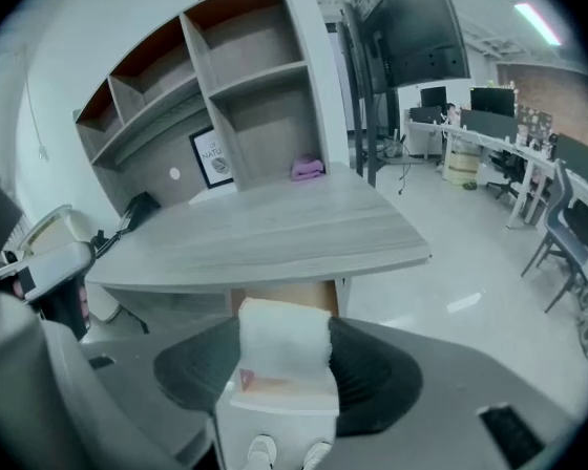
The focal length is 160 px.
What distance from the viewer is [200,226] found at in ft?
1.025

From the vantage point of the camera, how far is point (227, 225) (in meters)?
0.286

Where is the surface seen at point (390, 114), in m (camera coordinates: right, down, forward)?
(1.979, -2.428, 2.490)

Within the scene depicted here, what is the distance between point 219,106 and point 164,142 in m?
0.300

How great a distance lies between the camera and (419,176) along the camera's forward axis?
80.43 inches

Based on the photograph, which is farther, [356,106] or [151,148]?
[356,106]

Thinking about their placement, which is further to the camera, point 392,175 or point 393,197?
point 392,175

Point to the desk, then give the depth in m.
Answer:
(261,235), 0.232 m

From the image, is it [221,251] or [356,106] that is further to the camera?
[356,106]

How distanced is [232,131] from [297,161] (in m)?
0.220

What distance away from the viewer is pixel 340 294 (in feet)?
0.759

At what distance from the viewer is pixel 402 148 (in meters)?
0.774

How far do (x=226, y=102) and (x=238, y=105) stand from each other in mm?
41

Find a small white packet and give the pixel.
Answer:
(282, 367)

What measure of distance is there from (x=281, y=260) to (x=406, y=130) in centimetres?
379.4

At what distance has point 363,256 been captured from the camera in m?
0.161

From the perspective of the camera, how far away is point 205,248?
0.779 feet

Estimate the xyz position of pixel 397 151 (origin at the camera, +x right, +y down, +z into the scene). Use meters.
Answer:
(0.613, -0.489, 0.782)

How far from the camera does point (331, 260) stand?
16.7cm
